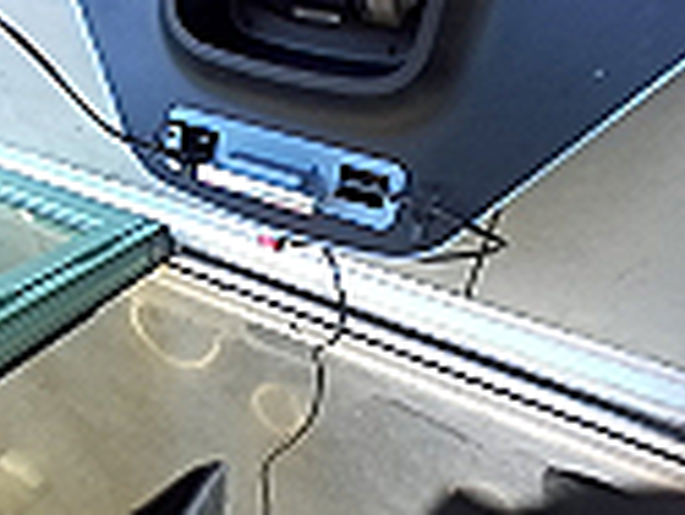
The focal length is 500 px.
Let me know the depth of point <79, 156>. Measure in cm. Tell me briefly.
115.3 cm or so.
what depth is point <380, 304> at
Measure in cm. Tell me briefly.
82.9 cm, roughly.
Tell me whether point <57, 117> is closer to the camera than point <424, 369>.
No.
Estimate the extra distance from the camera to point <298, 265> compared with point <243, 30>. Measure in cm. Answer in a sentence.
Depth difference is 46.2 cm.
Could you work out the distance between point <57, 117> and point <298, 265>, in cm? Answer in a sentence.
It's about 70.9 cm.
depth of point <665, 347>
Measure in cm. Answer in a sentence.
It's about 67.8 cm away.
